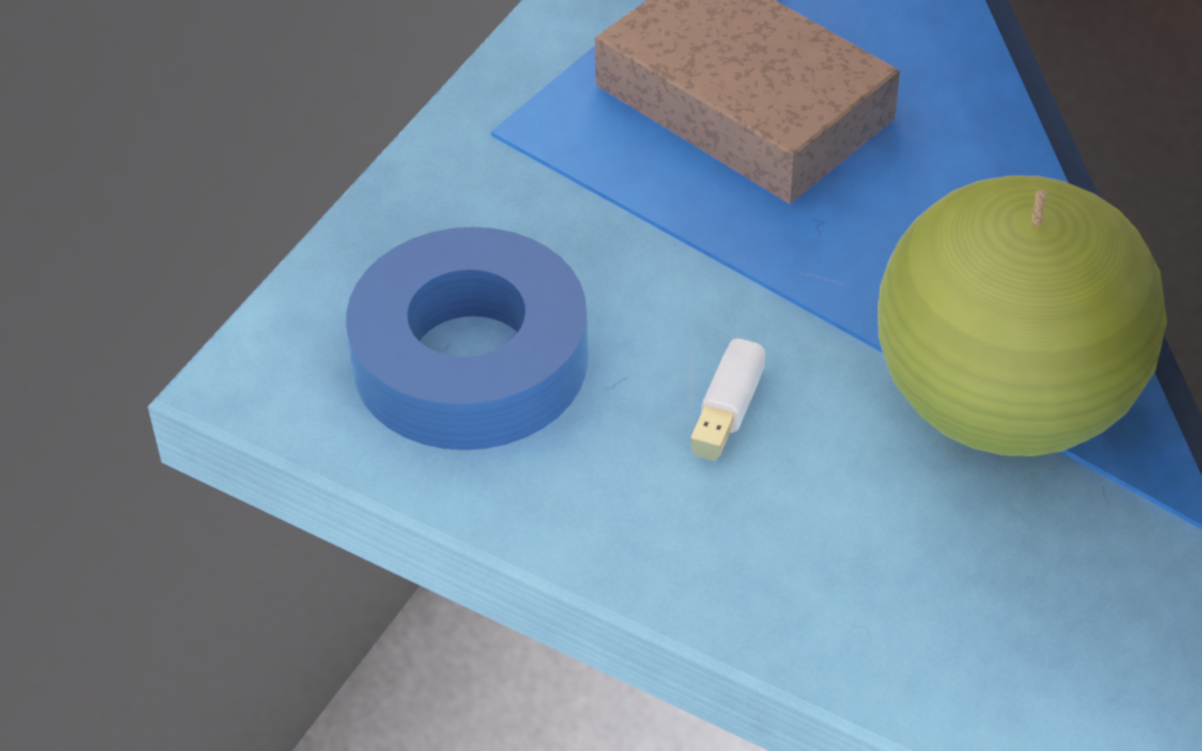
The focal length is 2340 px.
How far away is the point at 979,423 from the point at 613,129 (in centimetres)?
17.2

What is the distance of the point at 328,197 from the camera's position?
1390 mm

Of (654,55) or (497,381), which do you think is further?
(654,55)

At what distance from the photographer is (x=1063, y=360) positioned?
570mm

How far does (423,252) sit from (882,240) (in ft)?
0.432

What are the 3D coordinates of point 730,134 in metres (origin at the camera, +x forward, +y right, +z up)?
(0.680, 0.038, 0.070)

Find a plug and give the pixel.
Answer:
(728,397)

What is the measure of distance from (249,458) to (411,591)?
1.113 meters

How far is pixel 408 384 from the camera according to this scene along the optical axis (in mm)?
614

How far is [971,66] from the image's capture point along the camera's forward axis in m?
0.719

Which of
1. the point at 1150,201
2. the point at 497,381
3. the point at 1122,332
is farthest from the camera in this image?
the point at 1150,201

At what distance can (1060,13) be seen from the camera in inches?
27.98

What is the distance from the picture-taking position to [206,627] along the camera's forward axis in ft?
4.789

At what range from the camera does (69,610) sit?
1.305 m

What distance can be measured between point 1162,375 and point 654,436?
0.138m

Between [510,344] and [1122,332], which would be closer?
[1122,332]

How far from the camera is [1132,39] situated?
0.702m

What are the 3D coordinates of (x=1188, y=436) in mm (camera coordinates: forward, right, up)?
(617, 155, -16)
